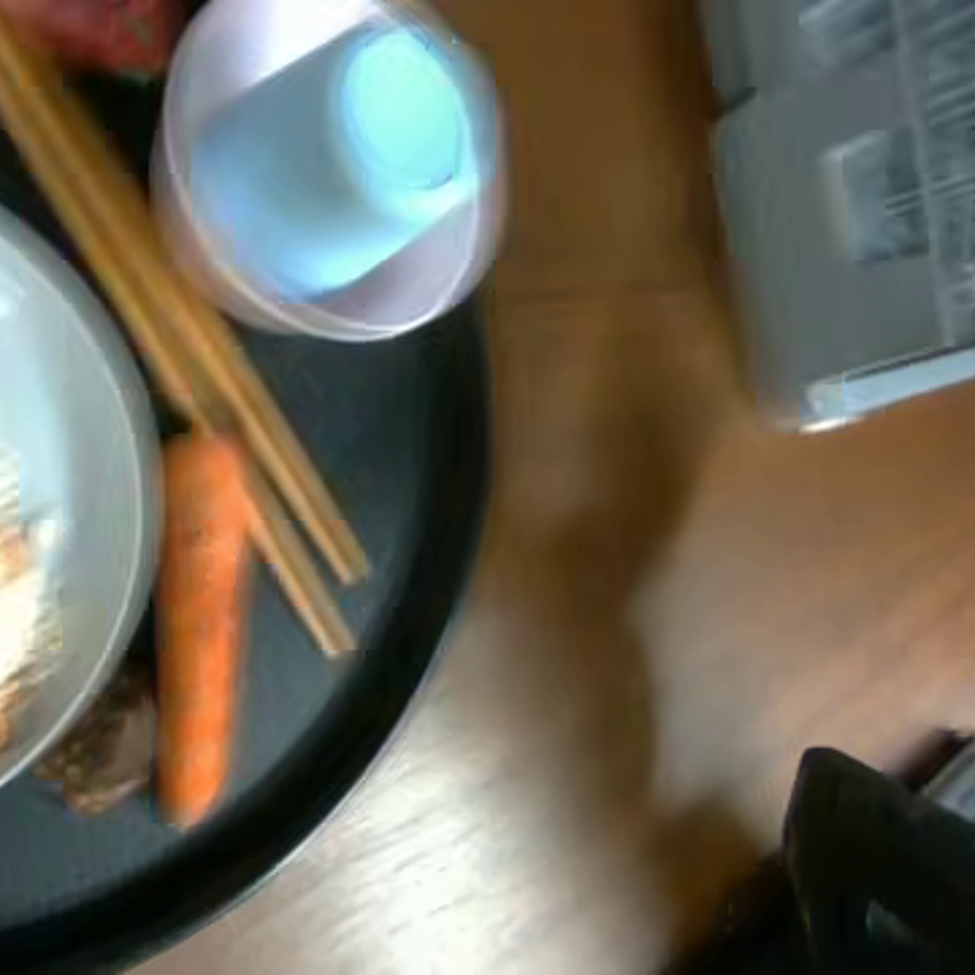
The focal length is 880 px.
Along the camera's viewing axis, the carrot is 28 centimeters out.
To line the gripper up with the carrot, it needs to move 5 centimeters to the left.
